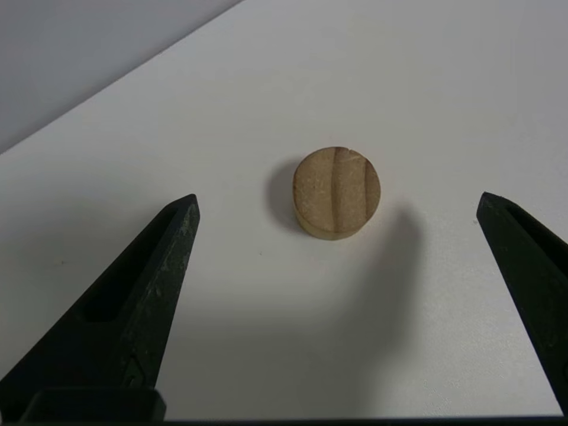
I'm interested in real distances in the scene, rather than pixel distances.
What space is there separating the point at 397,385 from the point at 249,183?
0.335ft

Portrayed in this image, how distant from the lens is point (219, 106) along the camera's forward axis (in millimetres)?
177

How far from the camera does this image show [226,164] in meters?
0.170

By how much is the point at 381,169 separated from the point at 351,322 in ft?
0.219

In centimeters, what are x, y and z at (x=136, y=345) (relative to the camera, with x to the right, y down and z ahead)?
(-2.9, 2.6, 7.7)

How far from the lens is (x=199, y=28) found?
0.613ft

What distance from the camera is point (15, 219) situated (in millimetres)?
168

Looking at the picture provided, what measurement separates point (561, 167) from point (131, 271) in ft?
0.593

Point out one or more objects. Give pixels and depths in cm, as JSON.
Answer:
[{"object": "wooden plug", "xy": [336, 193], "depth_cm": 15.0}]

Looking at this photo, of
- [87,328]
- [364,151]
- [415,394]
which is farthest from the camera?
[364,151]

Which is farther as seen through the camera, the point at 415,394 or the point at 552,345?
the point at 415,394

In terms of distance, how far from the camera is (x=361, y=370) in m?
0.149

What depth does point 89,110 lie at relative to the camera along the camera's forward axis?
17.8 cm

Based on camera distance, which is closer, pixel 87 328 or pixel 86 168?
pixel 87 328

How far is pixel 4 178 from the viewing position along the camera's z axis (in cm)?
17.2

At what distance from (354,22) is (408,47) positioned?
2.9cm

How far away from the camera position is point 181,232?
106mm

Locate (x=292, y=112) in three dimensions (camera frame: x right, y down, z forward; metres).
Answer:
(0.004, -0.046, 0.175)
